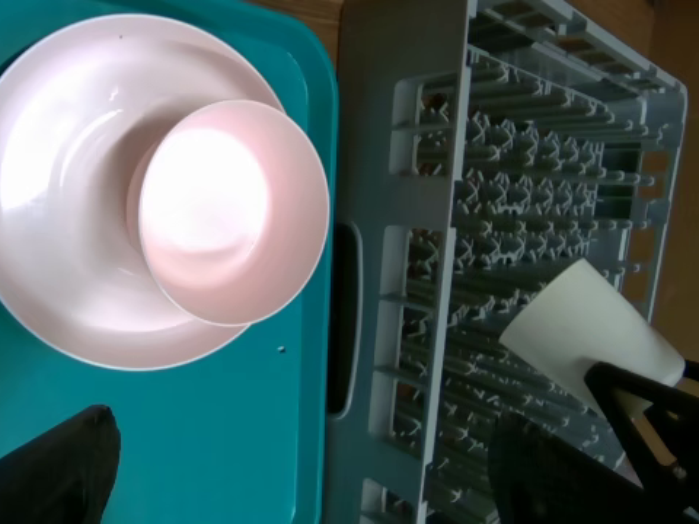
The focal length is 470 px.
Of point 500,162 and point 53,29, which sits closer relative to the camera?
point 53,29

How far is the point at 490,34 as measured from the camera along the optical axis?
1.317 ft

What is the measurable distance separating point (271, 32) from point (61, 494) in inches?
11.45

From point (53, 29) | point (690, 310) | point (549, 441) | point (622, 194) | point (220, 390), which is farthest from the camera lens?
point (690, 310)

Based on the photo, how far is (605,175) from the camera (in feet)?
1.67

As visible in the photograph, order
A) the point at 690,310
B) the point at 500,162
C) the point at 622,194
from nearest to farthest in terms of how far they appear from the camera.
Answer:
1. the point at 500,162
2. the point at 622,194
3. the point at 690,310

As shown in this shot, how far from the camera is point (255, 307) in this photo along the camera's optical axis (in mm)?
272

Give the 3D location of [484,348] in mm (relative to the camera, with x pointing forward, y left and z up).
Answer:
(455, -124, -81)

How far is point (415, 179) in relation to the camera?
31.2 centimetres

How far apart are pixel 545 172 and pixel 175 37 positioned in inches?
16.62

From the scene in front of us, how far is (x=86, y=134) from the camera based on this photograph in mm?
228

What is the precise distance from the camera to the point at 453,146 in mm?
293

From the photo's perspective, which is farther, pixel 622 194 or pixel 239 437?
pixel 622 194

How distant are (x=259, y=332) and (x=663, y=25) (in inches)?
33.76

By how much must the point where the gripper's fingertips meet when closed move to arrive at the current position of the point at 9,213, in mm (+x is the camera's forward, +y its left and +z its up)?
(110, 148, 57)

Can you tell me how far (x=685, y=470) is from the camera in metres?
0.26

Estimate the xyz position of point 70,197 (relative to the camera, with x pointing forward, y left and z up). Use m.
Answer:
(0.226, 0.141, 0.033)

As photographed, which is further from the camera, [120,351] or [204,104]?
[204,104]

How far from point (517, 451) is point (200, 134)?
230mm

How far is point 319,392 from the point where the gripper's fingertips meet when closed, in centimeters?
27.5

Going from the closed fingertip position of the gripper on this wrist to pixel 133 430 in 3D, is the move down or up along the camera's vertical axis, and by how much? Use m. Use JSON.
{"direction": "down", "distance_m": 0.068}

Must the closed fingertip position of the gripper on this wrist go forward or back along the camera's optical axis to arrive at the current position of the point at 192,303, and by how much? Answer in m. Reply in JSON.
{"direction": "forward", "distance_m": 0.157}

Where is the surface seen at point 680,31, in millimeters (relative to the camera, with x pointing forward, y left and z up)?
(794, -521, 365)

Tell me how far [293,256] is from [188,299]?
74mm

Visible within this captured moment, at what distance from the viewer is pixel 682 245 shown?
81.4cm

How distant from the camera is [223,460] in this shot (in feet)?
1.06

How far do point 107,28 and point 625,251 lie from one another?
66.6 centimetres
